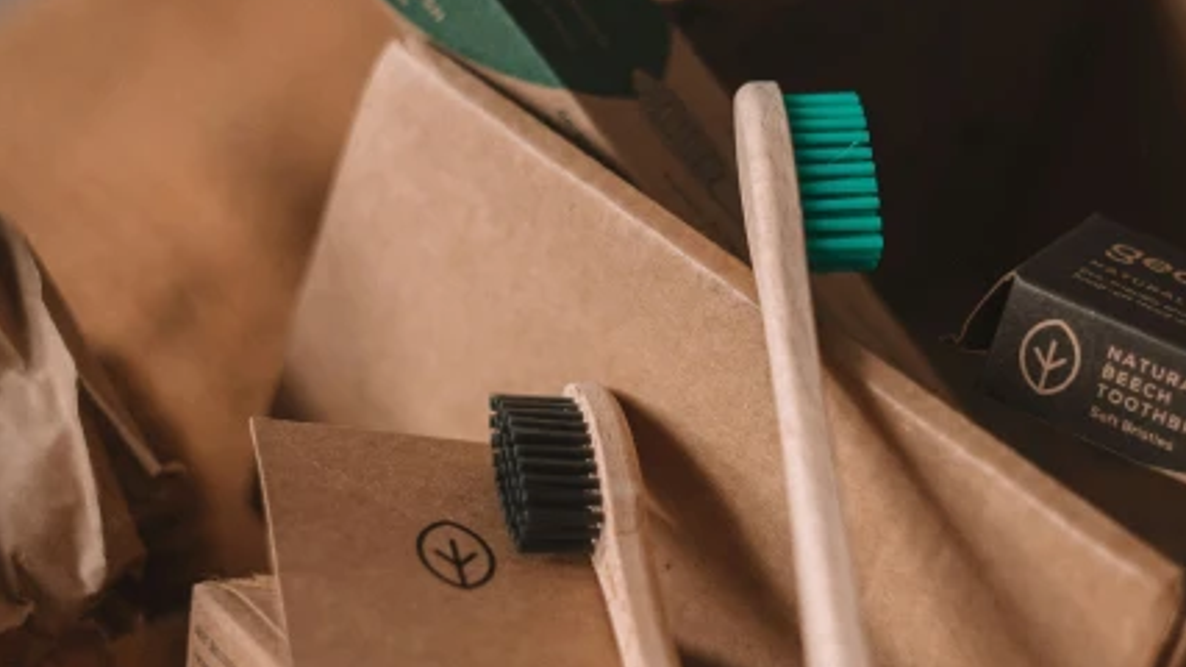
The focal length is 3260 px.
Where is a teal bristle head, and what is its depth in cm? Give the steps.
Position in the image: (837, 182)
Edges: (820, 95), (851, 270)
Apparent span = √((851 - 820)² + (270 - 95)²) = 178 px
True span ≈ 2.9 cm
Distance from the camera = focal length · true span / apparent span = 3260 · 2.9 / 178 = 53.1 cm
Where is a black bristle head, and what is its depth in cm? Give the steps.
Position in the image: (545, 473)
Edges: (526, 398), (565, 554)
Apparent span = √((565 - 526)² + (554 - 398)²) = 161 px
True span ≈ 2.5 cm
Distance from the camera = focal length · true span / apparent span = 3260 · 2.5 / 161 = 50.6 cm
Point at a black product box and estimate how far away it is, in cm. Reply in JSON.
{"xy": [1137, 348], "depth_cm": 50.7}
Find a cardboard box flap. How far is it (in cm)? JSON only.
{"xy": [690, 371], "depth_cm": 51.2}
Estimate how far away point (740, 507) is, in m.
0.508
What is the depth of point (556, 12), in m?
0.556
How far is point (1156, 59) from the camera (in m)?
0.648
